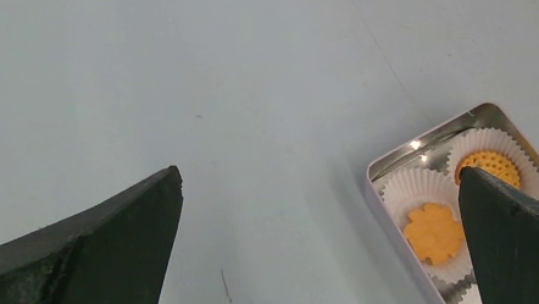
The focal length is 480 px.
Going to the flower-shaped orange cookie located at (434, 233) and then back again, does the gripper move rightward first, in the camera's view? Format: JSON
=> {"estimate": "yes"}
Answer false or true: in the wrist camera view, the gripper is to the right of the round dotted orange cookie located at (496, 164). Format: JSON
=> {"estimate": "false"}
